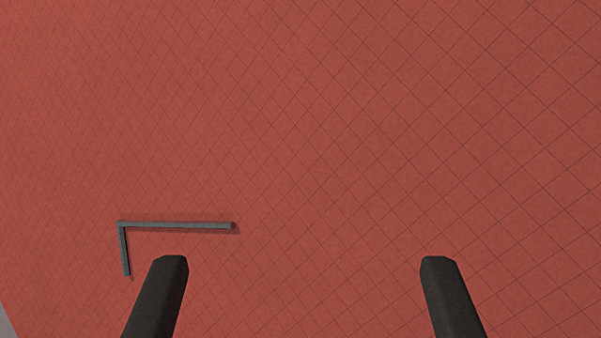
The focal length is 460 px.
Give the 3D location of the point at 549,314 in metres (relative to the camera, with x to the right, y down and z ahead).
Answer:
(0.075, 0.044, 0.138)

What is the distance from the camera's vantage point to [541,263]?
0.450 feet

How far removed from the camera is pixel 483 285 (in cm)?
14.7

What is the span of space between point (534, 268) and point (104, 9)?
0.229 meters

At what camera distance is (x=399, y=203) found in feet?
0.525

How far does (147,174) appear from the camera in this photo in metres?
0.234

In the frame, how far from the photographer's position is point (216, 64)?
200 mm

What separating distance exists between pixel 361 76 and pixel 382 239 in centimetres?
5.9

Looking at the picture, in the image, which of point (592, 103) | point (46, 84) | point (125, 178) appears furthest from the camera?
point (46, 84)

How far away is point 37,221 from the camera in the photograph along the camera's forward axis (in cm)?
30.2

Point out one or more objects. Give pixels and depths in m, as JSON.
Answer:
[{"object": "hex key", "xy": [161, 224], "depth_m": 0.227}]

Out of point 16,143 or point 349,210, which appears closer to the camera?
point 349,210

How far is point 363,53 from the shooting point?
0.161m

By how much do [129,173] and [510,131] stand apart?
186 mm

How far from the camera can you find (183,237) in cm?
22.4

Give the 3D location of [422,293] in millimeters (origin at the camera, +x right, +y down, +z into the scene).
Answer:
(42, 43, 159)

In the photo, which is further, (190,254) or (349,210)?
(190,254)
